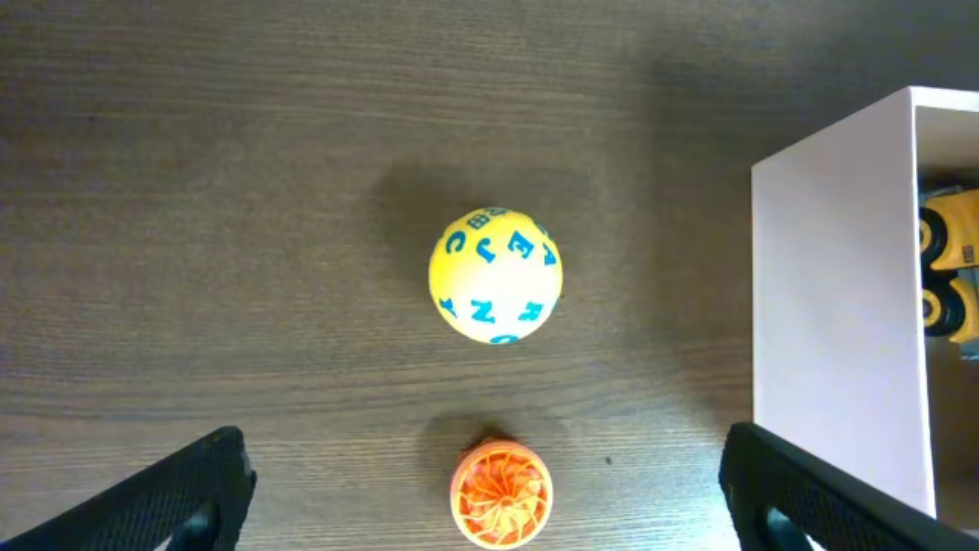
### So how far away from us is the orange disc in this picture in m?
around 0.244 meters

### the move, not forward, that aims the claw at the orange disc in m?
0.005 meters right; 0.132 meters down

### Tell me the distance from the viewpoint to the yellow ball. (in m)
around 0.220 meters

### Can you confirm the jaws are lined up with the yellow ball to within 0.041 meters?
yes

